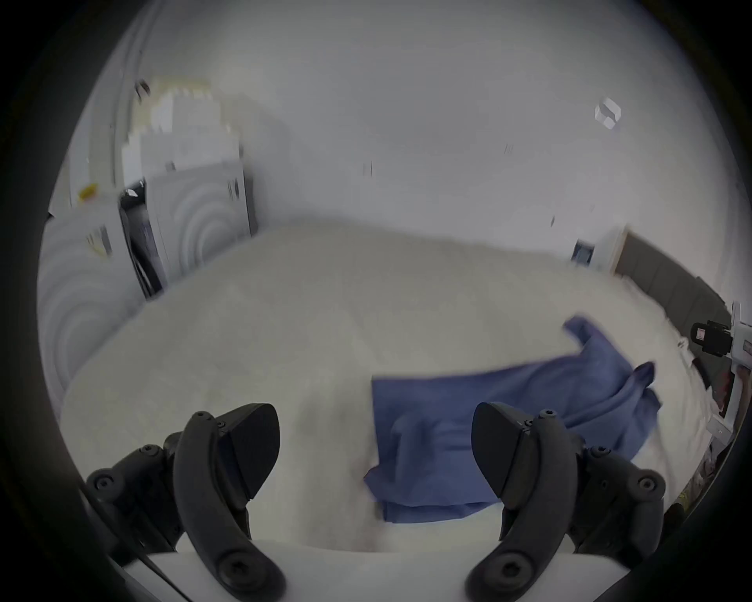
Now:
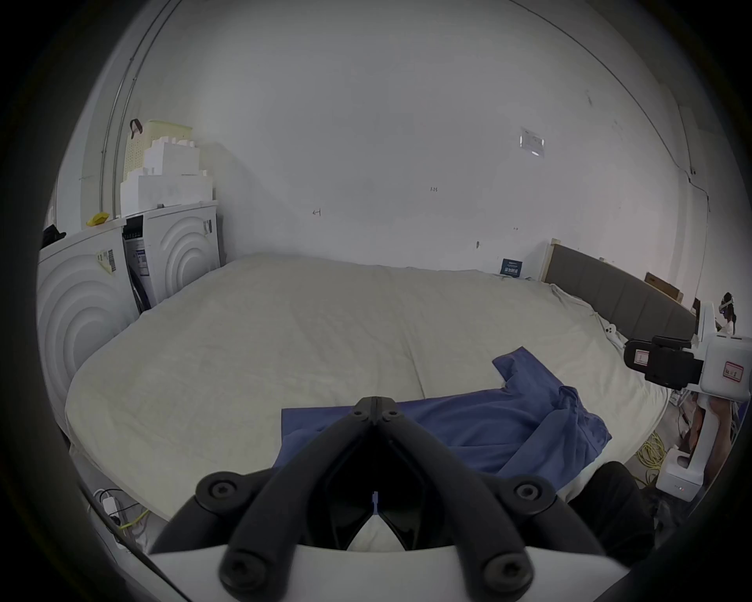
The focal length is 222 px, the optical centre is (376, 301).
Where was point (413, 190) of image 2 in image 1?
[485, 150]
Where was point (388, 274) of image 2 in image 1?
[460, 249]
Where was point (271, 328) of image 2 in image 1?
[318, 330]
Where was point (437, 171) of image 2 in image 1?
[511, 130]
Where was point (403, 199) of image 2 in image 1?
[473, 159]
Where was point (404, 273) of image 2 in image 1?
[477, 249]
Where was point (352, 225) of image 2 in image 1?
[412, 186]
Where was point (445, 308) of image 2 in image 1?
[542, 302]
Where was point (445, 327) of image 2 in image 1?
[551, 332]
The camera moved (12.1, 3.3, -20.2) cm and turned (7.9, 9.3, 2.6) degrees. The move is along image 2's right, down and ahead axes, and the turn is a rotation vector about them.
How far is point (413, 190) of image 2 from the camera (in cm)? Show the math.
Same point in image 1: (485, 150)
Lens distortion: too large to triangulate
Estimated depth ≈ 114.7 cm
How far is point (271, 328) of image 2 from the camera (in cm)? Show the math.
Same point in image 1: (318, 330)
Lens distortion: too large to triangulate
Estimated depth ≈ 53.6 cm
